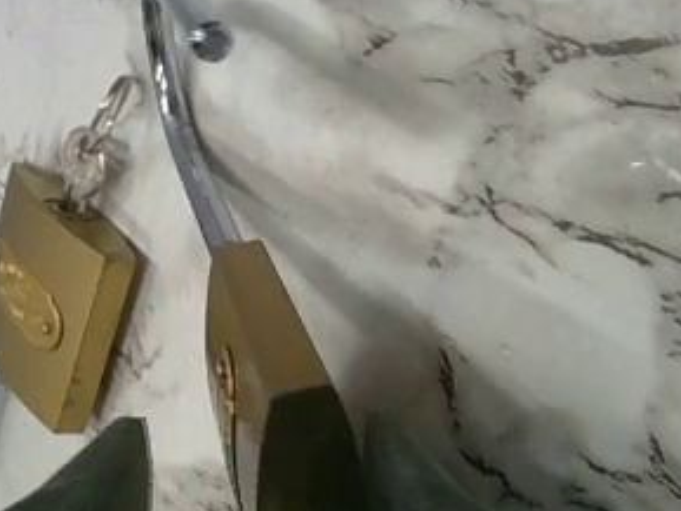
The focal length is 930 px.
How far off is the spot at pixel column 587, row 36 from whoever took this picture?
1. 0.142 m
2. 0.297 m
1. 0.142 m

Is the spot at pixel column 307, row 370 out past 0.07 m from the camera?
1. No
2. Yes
2. Yes

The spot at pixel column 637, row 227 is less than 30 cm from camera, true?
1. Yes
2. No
1. Yes

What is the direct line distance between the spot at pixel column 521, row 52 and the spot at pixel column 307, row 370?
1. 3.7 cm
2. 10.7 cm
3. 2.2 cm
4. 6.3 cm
4. 6.3 cm

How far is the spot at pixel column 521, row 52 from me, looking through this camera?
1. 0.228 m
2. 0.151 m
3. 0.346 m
2. 0.151 m

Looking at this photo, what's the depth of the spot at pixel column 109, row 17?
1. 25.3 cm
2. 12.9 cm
1. 25.3 cm

